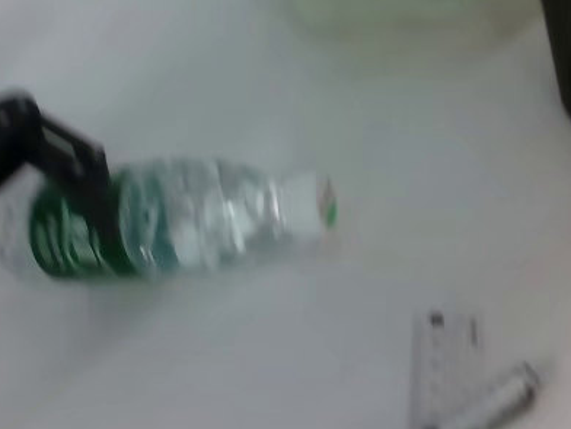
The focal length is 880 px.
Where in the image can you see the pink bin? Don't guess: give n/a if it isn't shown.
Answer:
n/a
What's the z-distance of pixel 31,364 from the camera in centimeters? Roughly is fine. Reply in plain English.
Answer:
Approximately 47 cm.
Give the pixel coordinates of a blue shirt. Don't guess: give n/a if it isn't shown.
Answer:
n/a
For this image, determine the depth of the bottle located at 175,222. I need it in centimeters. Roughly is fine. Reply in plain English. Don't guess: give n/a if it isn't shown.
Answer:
43 cm, roughly.
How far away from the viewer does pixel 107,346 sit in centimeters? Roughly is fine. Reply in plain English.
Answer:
Its depth is about 45 cm.
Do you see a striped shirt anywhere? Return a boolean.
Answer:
False
